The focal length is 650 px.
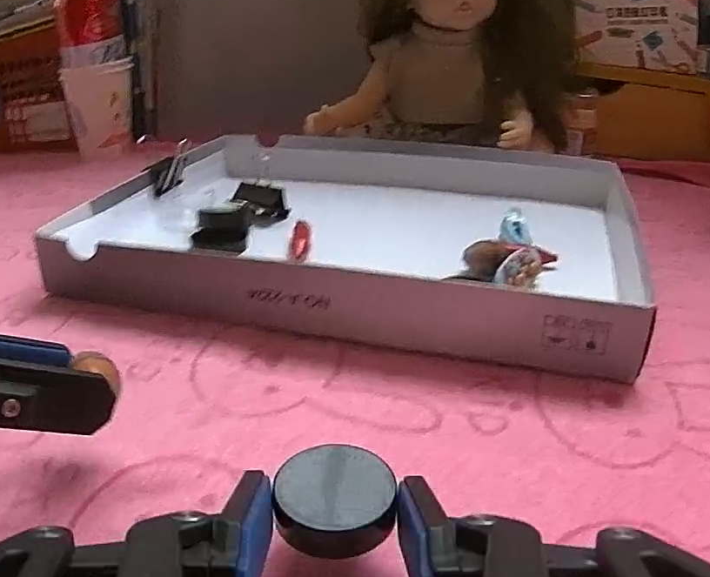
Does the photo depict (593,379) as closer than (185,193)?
Yes

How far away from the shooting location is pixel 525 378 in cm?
25.6

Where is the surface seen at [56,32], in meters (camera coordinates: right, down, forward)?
(-0.321, -0.284, 0.615)

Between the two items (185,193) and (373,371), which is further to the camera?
(185,193)

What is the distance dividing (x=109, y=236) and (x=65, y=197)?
168 millimetres

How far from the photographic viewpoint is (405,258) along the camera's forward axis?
0.361 m

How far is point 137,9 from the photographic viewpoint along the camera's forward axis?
2.025ft

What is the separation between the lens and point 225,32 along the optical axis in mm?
620

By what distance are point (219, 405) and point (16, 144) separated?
622 millimetres

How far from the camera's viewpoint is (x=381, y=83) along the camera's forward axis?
0.539 meters

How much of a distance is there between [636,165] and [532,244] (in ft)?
0.779

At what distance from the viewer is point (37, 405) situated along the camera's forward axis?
0.532 feet

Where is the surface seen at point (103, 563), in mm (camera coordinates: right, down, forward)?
(-37, 40, 84)

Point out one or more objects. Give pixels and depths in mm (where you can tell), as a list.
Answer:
- black round disc [337,501]: 130 mm
- acorn [102,366]

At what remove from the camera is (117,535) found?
0.181m

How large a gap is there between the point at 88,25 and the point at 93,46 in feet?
0.073

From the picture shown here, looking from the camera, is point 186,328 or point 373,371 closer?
point 373,371

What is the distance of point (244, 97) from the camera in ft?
2.074
